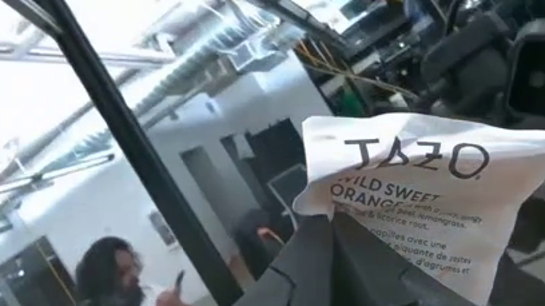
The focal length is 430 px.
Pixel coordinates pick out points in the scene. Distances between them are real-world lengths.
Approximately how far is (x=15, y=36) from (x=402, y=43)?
12.336 feet

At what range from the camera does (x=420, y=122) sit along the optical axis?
96mm

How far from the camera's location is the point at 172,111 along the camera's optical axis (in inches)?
183.76

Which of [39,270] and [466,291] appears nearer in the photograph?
[466,291]

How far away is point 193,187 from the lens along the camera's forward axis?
4.493 meters

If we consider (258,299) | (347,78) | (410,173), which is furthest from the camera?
(347,78)

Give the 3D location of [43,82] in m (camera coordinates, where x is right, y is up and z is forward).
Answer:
(-1.968, 0.609, 3.779)

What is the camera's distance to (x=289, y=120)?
484.7cm

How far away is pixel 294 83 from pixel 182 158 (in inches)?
59.08

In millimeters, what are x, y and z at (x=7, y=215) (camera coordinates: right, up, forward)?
(-2483, -589, 4108)

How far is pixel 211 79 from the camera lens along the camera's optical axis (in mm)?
4824

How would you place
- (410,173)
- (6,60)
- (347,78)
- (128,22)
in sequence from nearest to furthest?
(410,173) → (6,60) → (128,22) → (347,78)

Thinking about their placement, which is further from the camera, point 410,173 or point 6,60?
point 6,60

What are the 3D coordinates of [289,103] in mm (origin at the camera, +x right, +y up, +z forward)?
(192, 554, 4875)

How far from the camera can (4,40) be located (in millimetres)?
3089

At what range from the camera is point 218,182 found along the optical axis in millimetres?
4560

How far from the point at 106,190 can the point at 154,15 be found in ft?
5.690

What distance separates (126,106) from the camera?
0.645 m

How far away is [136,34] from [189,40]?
2.654 ft

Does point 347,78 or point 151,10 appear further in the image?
point 347,78

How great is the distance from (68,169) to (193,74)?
1.596 m

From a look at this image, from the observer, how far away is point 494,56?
11.30 inches

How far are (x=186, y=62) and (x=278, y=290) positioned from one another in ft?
16.108
